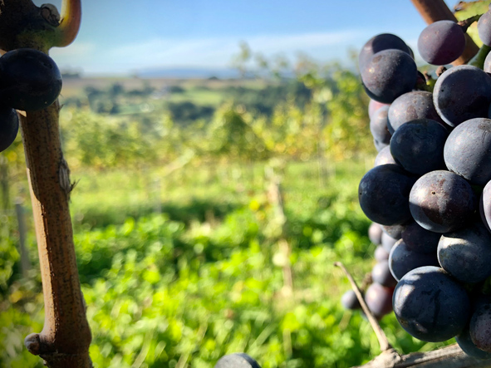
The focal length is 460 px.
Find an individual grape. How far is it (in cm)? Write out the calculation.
Location: (431, 304)
Edge pixels: (400, 280), (462, 330)
Size in pixels = sqrt((462 - 400)**2 + (330 - 280)**2) = 80 px
Real size ~ 1.6 cm
Distance = focal length * real size / size in pixels = 460 * 1.6 / 80 = 9.2 cm
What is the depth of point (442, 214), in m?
0.09
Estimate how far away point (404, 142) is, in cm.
9.6
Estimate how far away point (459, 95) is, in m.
0.09
